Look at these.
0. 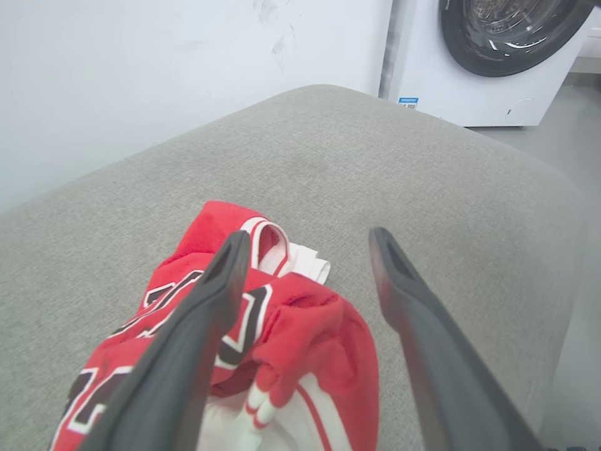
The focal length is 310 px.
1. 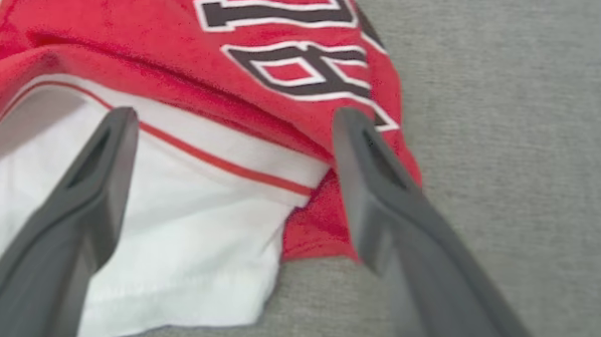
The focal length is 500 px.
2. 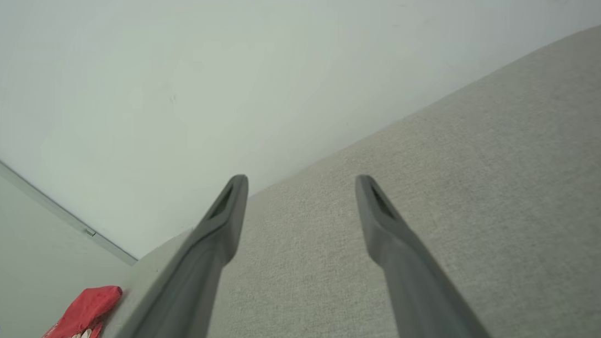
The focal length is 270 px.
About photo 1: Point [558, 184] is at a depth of 8.2 in.
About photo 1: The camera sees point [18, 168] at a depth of 6.3 in.
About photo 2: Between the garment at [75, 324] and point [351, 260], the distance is 21.2 in.
